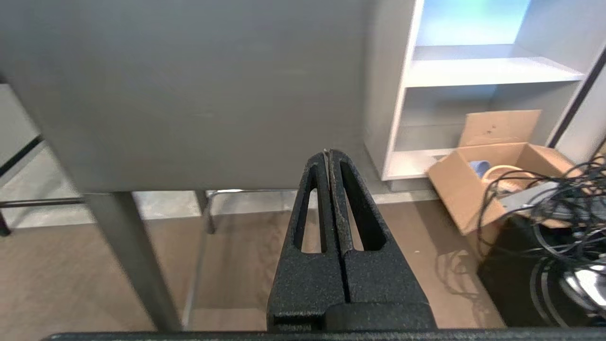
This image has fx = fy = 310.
(1) How far into the scene is the surface at [25, 70], counting from the camera? I need it in inches.
Solution: 11.6 in
(2) How far into the scene is the cardboard box at pixel [478, 166], counting from the camera? I need it in inches.
Solution: 39.0 in
(3) How far into the scene is the surface at [517, 13], counting from the camera? I need it in inches.
Solution: 42.5 in
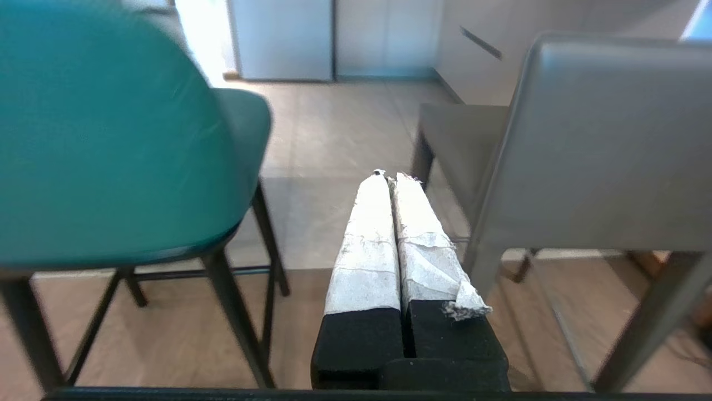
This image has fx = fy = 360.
(4) How far into the scene is the teal stool at pixel [105, 138], counting from the camera? I need it in inches.
Solution: 11.8 in
(5) How far into the scene is the surface at [581, 285], counting from the camera? I need it in inches.
Solution: 44.3 in
(6) How far into the scene is the grey square-backed stool at pixel [601, 145], counting from the camera? I need it in inches.
Solution: 15.0 in
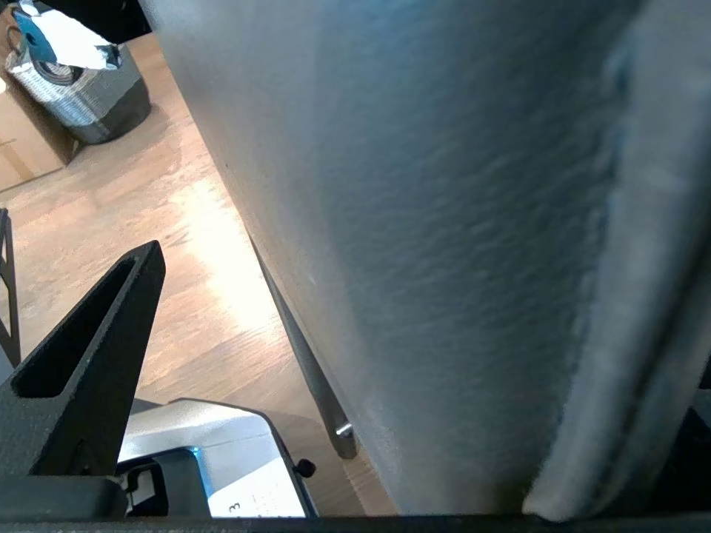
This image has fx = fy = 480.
(7) How far into the scene is the surface at [18, 75], counting from the camera? I need it in inches.
Solution: 56.4 in
(8) How far into the scene is the basket at pixel [76, 97], counting from the camera? I need it in inches.
Solution: 60.4 in
(9) How far into the scene is the surface at [22, 120], counting from the camera? I need it in inches.
Solution: 58.5 in
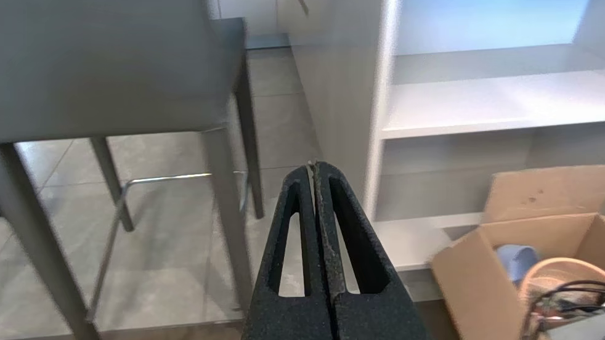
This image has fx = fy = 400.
(10) How far into the scene is the white shelves at pixel [514, 100], counting from the camera? I need it in inches.
Solution: 29.0 in
(11) How far into the scene is the surface at [405, 241], counting from the camera? I need it in inches.
Solution: 36.0 in
(12) How far into the scene is the surface at [501, 269], counting from the camera? I need it in inches.
Solution: 28.1 in
